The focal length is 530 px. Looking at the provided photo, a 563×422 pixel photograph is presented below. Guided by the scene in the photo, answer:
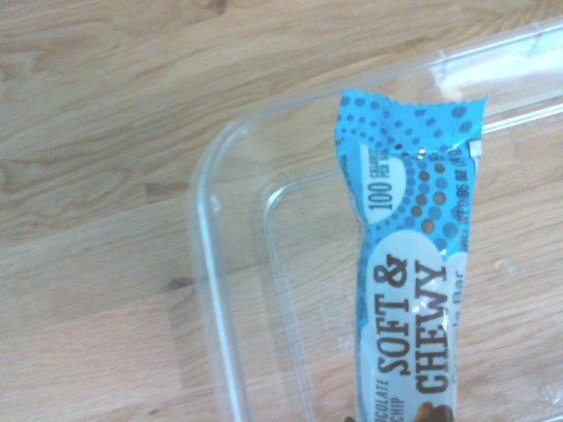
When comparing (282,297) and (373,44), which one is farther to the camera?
(373,44)

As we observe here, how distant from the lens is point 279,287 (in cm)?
29.2

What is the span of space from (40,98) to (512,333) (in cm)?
29.9

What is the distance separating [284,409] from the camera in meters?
0.28

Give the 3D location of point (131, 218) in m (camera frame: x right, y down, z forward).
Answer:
(-0.087, 0.007, 0.307)

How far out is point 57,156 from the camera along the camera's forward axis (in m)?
0.32

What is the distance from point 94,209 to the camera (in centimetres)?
31.0

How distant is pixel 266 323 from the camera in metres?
0.29

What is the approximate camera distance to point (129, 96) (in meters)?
0.32

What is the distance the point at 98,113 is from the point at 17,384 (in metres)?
0.16

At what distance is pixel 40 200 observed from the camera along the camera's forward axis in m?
0.31

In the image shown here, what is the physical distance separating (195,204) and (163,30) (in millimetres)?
113

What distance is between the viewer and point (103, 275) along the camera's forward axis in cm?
30.2

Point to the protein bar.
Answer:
[413, 265]

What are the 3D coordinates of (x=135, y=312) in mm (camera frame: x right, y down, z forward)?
(-81, 59, 296)

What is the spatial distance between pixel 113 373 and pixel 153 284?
5.1 cm
